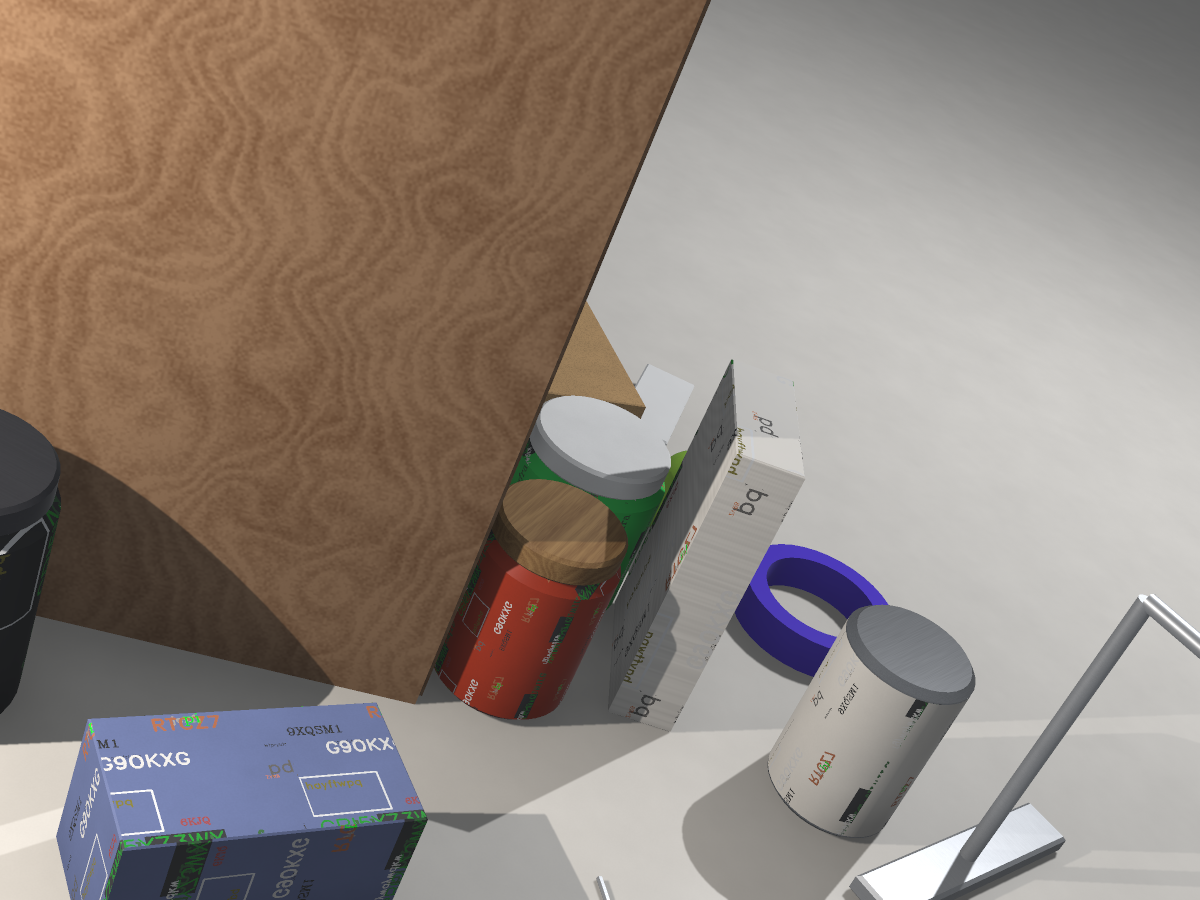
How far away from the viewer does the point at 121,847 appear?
23.06 inches

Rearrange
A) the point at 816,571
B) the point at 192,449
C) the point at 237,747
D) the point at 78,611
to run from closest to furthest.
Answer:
the point at 237,747
the point at 192,449
the point at 78,611
the point at 816,571

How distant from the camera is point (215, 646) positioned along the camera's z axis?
0.784 m

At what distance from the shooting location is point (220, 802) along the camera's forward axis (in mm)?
619

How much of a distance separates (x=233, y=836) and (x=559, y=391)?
1.493ft

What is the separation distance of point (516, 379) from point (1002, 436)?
2.473 feet

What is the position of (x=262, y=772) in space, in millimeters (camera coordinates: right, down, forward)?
(-137, 131, 640)

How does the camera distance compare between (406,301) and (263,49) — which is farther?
(406,301)

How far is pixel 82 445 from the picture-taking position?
71.5 centimetres

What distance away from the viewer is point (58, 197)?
64.9 cm

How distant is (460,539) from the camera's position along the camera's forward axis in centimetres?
75.7

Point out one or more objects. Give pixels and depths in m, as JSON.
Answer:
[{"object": "can", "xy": [870, 720], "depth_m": 0.806}]

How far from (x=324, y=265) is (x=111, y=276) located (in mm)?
90

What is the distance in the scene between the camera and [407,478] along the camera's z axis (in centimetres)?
73.6

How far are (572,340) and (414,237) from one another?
0.407m

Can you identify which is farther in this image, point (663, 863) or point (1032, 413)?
point (1032, 413)

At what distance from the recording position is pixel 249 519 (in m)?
0.743

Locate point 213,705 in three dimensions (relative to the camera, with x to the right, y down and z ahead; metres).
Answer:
(-0.187, 0.124, 0.761)
